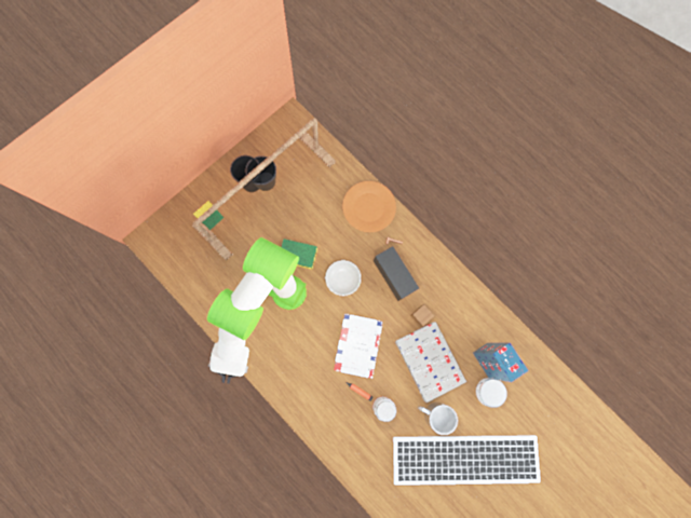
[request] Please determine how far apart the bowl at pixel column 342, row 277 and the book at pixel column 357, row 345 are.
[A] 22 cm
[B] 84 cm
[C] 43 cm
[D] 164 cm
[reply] [A]
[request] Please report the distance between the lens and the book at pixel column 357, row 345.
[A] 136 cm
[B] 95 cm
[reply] [A]
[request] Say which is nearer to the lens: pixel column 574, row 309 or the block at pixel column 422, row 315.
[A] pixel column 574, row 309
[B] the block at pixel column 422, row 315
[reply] [B]
